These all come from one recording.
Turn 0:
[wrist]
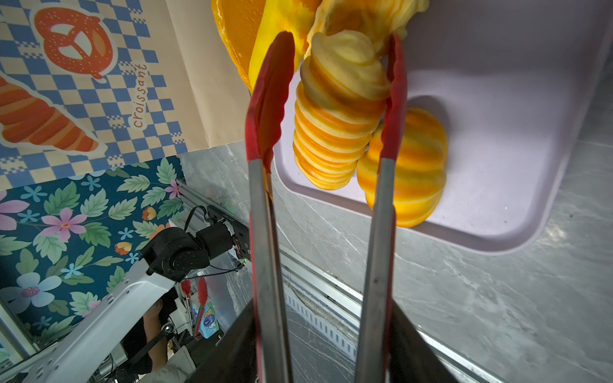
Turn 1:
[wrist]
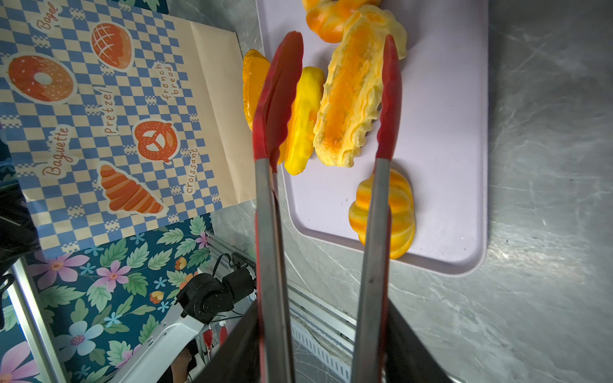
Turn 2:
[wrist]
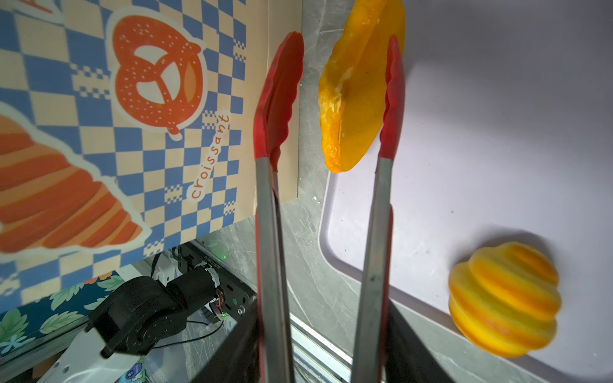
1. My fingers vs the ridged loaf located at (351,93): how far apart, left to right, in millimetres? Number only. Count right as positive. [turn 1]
31
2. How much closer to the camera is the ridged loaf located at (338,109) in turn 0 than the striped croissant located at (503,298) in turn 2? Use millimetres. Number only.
28
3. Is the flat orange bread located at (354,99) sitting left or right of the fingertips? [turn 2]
right
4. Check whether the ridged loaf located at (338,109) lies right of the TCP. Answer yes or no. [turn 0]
yes
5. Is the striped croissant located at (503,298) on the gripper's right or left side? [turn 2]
right
